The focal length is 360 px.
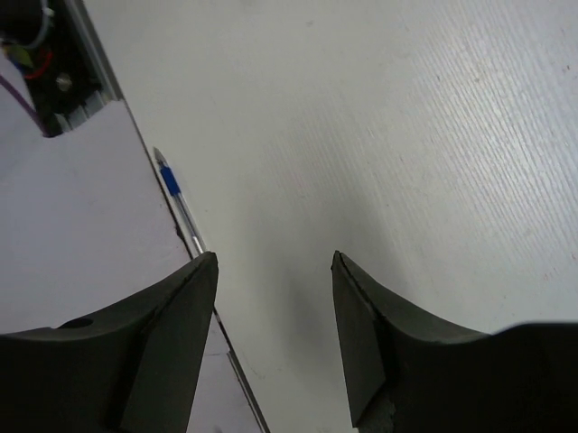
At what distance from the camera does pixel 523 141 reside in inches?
9.77

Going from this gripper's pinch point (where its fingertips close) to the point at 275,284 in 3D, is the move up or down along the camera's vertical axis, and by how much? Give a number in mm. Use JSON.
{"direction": "down", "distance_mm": 42}

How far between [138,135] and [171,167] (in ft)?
0.171

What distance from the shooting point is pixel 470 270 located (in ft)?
0.886

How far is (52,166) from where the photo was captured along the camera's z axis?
416 mm

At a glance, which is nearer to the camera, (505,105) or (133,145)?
(505,105)

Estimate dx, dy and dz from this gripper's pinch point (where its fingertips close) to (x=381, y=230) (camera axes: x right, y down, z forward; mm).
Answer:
(82, -10, 141)

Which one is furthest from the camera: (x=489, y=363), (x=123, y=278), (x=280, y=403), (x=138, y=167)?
(x=123, y=278)

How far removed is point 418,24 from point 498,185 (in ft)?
0.439

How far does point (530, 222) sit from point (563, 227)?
2.0cm

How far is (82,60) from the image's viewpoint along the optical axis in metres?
0.370

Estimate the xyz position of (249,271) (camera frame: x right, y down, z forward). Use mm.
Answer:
(-38, 47, 339)

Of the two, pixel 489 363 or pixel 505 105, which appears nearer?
pixel 489 363

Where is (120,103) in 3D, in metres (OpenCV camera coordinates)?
(-0.178, -0.125, 0.369)

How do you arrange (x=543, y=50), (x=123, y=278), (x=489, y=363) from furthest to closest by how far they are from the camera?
(x=123, y=278) > (x=543, y=50) > (x=489, y=363)

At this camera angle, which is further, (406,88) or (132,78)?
(132,78)

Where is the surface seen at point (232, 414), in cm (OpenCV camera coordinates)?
(-5.9, 20.0, 36.4)

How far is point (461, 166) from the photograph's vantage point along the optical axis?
264 millimetres

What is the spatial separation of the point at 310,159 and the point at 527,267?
18.6cm

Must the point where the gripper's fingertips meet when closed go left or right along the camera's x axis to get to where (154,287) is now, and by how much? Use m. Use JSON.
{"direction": "left", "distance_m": 0.033}

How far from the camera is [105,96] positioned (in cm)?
37.6

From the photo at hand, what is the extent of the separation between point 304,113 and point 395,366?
26.5 cm

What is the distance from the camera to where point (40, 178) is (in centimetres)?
42.6

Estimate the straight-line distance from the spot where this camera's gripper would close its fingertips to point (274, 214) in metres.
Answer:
0.175

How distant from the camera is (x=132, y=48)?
0.357m

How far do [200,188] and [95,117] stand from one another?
6.03 inches

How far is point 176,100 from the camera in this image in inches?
13.62
